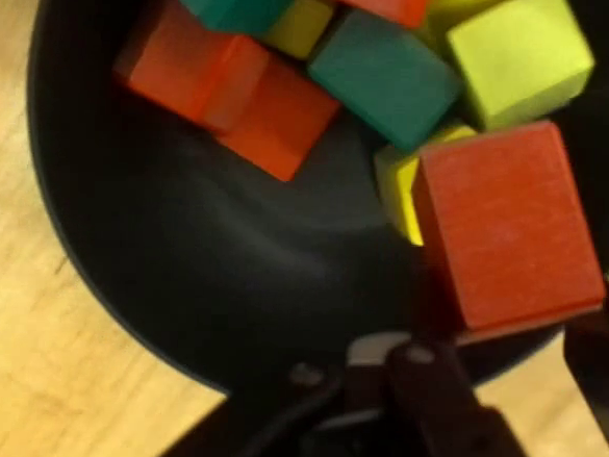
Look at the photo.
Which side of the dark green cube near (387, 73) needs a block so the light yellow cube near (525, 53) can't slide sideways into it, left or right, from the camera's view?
Right

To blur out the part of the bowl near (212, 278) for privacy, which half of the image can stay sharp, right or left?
Right

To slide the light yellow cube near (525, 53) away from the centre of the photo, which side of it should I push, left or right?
Left

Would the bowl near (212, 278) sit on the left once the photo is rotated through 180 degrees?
No

